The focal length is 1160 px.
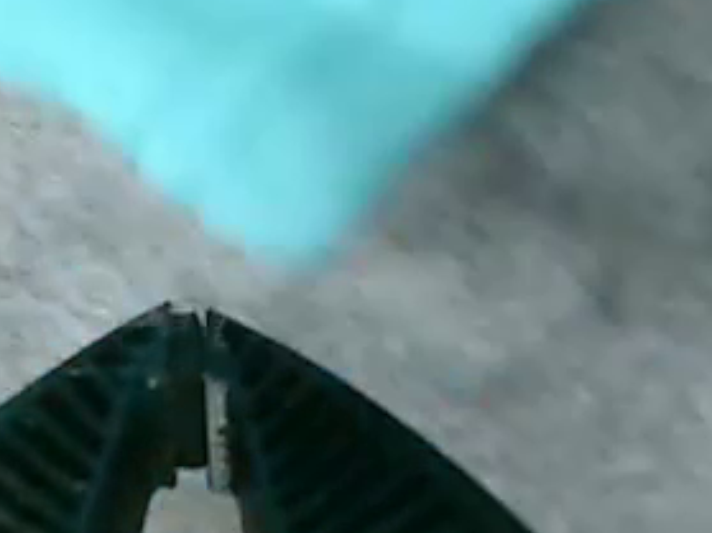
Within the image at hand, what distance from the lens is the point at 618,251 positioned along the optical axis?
157mm

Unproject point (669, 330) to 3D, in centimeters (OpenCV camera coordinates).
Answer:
(4.3, 0.9, 16.4)

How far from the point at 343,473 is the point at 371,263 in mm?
60

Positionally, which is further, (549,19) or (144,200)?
(144,200)

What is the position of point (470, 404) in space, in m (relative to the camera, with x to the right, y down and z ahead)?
(0.017, 0.020, 0.176)

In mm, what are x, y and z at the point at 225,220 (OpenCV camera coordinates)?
(-18, -6, 160)

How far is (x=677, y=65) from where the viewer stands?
0.457ft

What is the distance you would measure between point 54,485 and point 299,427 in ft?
0.078

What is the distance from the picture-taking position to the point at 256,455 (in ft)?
0.356

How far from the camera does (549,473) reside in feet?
0.601

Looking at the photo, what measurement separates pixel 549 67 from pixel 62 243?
0.074 metres

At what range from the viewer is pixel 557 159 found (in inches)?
5.87

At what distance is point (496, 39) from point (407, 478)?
0.190ft

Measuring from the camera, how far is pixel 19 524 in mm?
97

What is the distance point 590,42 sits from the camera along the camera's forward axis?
138 mm

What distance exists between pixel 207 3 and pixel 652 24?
0.053 m

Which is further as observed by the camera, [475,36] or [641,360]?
[641,360]

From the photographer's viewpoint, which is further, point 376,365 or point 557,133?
point 376,365

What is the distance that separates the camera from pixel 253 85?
0.481 feet

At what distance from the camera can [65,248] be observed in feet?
0.548

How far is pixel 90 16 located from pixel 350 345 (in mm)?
62
